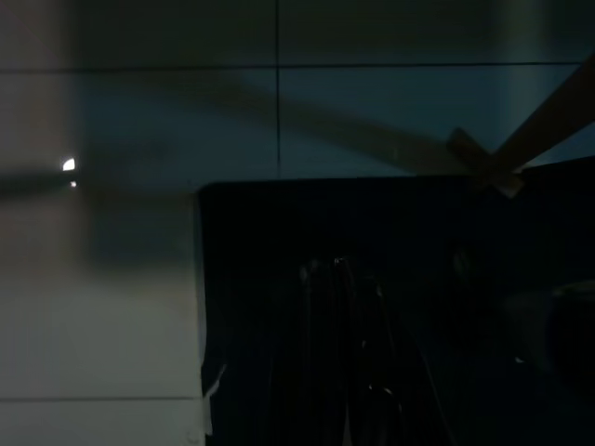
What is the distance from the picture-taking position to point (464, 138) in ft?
2.204

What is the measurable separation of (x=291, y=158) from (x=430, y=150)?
247 mm

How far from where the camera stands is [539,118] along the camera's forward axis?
405mm

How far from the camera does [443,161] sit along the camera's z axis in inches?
26.39

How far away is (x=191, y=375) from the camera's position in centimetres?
65.4

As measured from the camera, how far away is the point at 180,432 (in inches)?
25.74

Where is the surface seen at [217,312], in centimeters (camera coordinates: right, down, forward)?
(-16.2, 16.4, 65.4)

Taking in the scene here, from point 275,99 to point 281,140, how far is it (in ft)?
0.244

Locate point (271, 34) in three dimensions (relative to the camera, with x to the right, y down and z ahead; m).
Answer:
(-0.070, -0.330, 0.672)

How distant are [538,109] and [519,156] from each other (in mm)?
94

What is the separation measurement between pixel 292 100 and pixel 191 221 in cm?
28.0

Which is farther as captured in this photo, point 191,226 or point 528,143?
point 191,226

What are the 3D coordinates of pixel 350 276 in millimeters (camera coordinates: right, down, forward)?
(10, 14, 91)

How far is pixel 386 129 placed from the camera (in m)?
0.671

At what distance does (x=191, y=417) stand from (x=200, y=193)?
15.60 inches

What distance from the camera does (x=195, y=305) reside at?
0.654m

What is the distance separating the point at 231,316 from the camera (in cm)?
65.3

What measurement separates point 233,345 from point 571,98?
1.927ft

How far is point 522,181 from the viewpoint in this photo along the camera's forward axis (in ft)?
2.196

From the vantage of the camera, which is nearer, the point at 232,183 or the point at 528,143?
the point at 528,143
